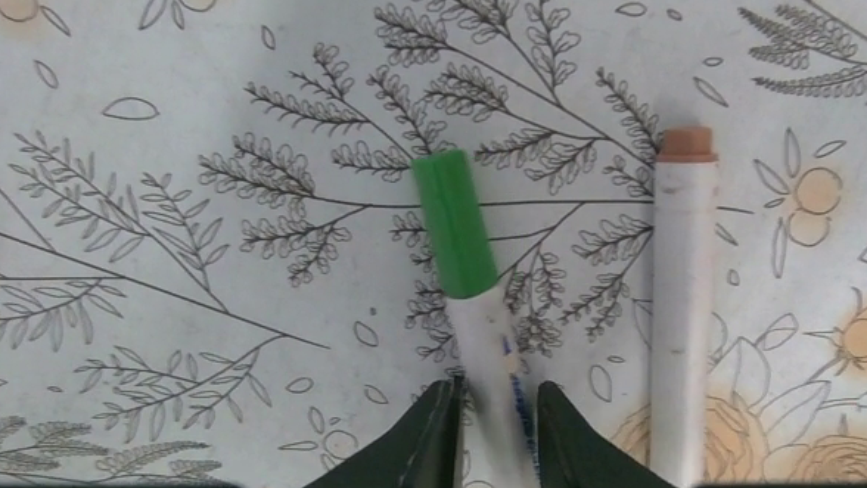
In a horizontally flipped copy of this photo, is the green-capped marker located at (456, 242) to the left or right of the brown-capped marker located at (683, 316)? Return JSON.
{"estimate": "right"}
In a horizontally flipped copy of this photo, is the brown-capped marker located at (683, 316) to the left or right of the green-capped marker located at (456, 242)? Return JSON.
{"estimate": "left"}
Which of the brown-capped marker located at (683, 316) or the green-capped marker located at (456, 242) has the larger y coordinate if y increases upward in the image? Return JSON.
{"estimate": "the green-capped marker"}
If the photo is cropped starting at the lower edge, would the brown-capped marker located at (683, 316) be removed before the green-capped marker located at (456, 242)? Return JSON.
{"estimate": "yes"}
